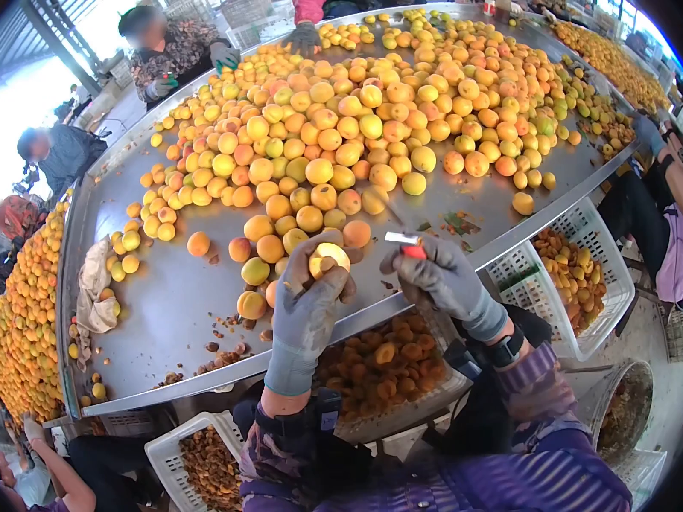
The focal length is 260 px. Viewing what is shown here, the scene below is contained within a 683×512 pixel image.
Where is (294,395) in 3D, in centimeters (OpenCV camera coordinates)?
(-4.9, 15.1, 25.2)

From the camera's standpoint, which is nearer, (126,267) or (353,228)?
(353,228)

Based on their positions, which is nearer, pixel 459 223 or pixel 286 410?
pixel 286 410

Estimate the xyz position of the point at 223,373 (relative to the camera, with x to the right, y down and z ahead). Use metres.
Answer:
(-0.176, 0.177, 0.337)

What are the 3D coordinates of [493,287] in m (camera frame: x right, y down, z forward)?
(0.478, 0.096, 0.719)

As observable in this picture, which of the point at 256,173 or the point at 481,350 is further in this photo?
the point at 256,173

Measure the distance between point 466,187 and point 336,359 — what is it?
0.527m

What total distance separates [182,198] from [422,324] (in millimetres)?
656

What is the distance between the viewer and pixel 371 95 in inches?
16.13

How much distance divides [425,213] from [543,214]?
0.218 m

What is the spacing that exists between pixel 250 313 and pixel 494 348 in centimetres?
34.4

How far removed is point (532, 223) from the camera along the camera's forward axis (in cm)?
33.7

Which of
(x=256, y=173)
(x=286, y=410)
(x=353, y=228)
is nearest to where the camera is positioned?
(x=286, y=410)

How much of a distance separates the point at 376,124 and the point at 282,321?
37.2 centimetres

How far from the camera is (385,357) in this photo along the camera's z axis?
1.518ft

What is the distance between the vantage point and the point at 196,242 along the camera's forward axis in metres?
0.452

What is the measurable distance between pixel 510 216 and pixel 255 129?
19.96 inches

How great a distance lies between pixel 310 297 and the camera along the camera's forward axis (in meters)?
0.242

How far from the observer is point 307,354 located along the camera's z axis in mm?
241

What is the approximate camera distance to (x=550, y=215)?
332mm

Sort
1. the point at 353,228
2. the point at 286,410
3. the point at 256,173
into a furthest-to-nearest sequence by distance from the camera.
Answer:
the point at 256,173
the point at 353,228
the point at 286,410

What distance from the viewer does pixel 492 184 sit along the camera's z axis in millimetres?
428

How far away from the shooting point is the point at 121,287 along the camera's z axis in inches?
19.76
